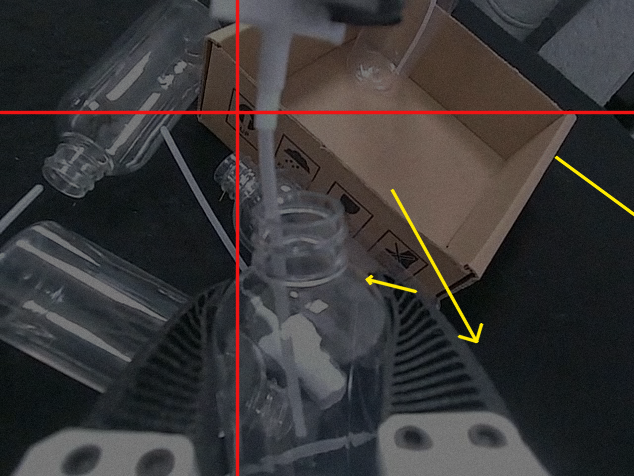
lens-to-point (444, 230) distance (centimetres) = 25.7
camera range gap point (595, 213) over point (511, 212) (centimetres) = 11.5
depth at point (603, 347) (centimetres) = 25.7
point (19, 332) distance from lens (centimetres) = 16.4
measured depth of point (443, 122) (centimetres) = 30.7
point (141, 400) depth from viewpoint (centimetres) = 8.9
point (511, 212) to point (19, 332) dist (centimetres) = 20.3
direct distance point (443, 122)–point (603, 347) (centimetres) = 16.8
